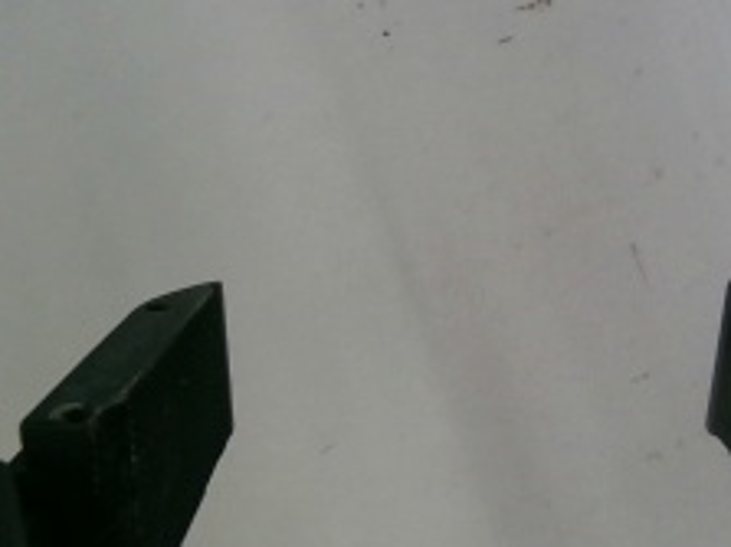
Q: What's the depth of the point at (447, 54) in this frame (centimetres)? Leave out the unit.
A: 24.4
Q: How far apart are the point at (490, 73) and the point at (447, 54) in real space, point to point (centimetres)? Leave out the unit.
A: 1.6
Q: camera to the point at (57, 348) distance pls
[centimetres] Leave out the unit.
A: 24.9
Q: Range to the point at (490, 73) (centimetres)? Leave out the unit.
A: 24.3
